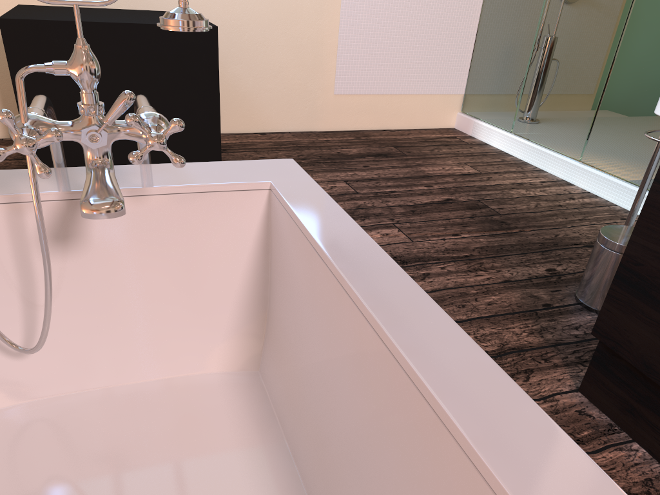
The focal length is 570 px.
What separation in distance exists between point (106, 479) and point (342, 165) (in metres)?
2.75

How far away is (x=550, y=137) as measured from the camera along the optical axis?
11.8ft

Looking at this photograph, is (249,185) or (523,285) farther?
(523,285)

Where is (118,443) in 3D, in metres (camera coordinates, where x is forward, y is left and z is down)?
(0.97, 0.36, 0.30)

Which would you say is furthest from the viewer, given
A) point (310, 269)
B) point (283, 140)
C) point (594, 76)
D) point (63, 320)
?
point (283, 140)

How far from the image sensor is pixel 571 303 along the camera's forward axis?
6.91ft

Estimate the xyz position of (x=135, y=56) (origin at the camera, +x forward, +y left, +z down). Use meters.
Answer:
(2.53, 0.86, -0.95)

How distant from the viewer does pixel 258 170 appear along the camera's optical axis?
1144mm

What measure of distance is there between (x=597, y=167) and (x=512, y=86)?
37.6 inches

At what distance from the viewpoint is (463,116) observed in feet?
14.5

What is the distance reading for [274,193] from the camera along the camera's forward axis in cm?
107

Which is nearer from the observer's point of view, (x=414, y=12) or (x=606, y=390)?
(x=606, y=390)

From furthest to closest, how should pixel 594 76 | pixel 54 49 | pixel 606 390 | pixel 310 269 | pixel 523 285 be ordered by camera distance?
pixel 594 76
pixel 54 49
pixel 523 285
pixel 606 390
pixel 310 269

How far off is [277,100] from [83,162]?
1658 mm

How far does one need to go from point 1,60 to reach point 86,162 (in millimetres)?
3126

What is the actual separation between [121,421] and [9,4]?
3.13m

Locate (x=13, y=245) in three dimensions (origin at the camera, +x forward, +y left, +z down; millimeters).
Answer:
(974, 539, -42)

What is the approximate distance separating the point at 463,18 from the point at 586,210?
1.91 meters

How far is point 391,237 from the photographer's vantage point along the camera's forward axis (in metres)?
2.54

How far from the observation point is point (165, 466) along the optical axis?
3.08 ft

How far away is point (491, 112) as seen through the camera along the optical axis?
162 inches

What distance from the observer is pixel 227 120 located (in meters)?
3.92

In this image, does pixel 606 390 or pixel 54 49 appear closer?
pixel 606 390
